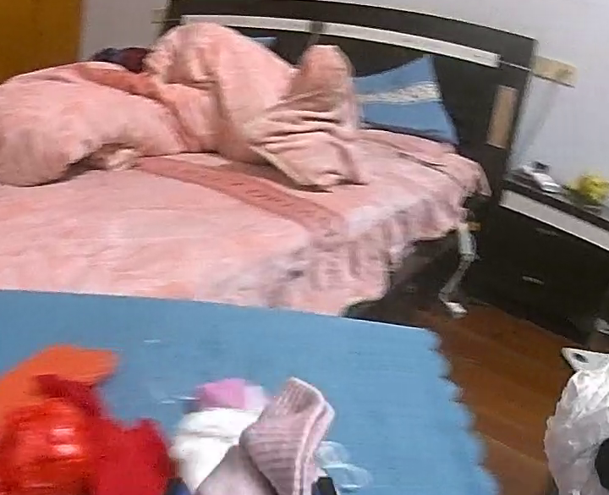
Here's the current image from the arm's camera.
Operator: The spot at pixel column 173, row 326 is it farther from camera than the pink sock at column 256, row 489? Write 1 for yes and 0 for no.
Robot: 1
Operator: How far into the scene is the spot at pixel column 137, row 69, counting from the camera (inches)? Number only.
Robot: 64
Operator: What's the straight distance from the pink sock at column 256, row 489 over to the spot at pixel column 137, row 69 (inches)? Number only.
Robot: 69
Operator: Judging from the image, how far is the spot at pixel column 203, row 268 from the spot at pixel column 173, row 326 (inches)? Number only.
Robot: 11
